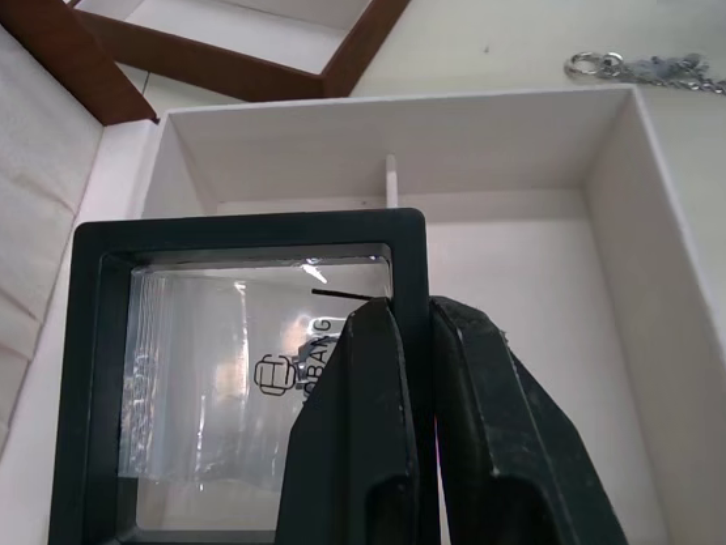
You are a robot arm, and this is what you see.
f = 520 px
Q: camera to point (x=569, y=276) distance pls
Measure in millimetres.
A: 193 millimetres
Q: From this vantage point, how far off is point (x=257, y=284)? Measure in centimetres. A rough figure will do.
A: 11 centimetres
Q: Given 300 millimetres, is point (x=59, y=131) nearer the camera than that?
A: yes
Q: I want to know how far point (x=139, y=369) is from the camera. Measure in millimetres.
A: 106 millimetres
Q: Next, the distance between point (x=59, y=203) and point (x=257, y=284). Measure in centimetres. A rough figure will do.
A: 10 centimetres
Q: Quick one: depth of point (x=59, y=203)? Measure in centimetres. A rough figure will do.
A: 17 centimetres
